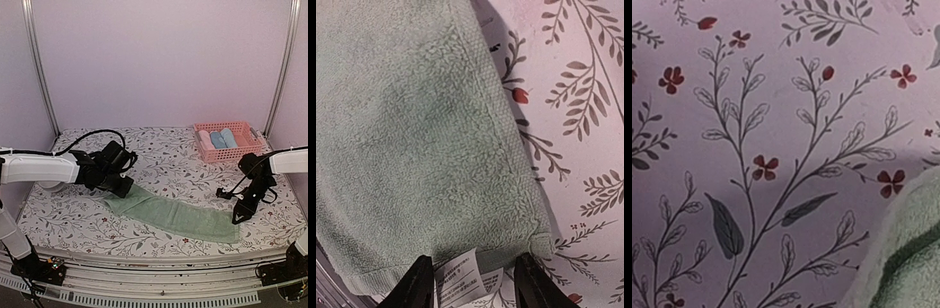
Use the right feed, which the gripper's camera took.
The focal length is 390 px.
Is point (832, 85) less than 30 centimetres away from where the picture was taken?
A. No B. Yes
B
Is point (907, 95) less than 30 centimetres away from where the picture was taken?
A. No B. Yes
B
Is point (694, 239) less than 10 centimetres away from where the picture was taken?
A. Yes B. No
B
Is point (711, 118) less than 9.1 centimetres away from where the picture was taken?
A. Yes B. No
B
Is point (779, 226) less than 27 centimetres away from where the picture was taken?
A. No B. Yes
B
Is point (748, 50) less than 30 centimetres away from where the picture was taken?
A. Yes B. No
A
